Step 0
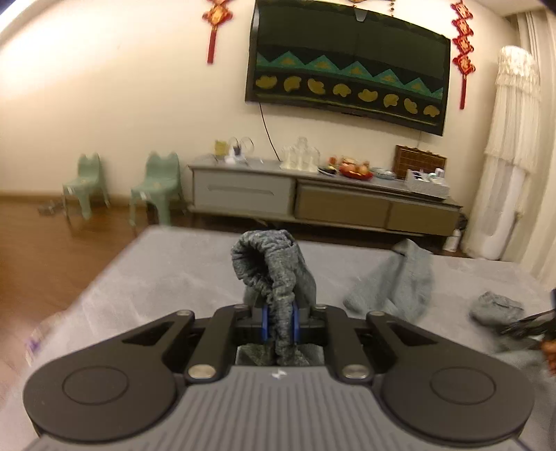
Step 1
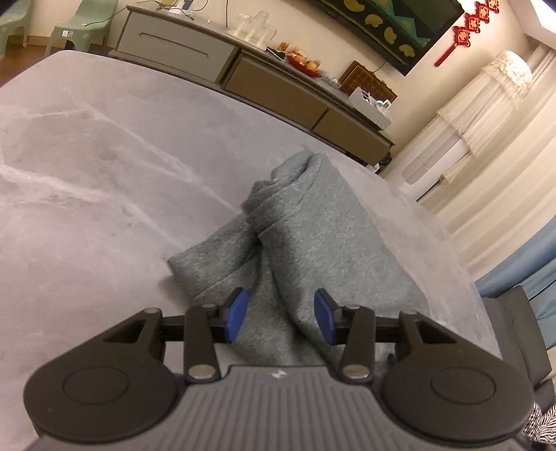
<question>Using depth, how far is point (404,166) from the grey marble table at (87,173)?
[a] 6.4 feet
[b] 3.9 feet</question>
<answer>[a]</answer>
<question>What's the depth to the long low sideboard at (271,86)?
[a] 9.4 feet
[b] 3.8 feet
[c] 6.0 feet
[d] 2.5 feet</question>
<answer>[b]</answer>
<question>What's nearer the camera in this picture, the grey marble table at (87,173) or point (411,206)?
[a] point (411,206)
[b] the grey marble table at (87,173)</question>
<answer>[b]</answer>
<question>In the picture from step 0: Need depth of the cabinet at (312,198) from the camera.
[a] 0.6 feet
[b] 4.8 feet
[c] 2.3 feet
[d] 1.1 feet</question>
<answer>[b]</answer>
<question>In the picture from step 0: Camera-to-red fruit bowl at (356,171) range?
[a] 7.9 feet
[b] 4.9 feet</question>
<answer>[b]</answer>
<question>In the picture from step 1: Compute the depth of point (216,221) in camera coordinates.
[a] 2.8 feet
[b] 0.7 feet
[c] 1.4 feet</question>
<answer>[b]</answer>
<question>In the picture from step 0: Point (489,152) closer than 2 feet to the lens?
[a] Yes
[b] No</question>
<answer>[b]</answer>
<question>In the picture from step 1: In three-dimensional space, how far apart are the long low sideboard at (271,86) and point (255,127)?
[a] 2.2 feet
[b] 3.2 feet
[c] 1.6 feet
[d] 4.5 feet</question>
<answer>[b]</answer>
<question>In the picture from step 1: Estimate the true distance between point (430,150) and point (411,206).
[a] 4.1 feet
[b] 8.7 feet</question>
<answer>[a]</answer>
